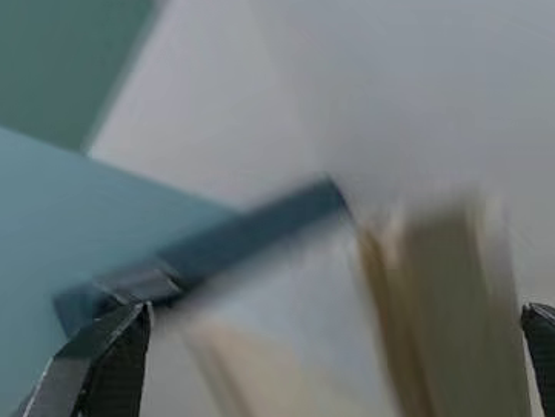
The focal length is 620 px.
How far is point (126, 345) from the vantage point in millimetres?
97

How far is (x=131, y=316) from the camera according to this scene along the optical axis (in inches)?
4.12

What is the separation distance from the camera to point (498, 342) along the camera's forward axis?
111 millimetres

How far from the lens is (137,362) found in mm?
102
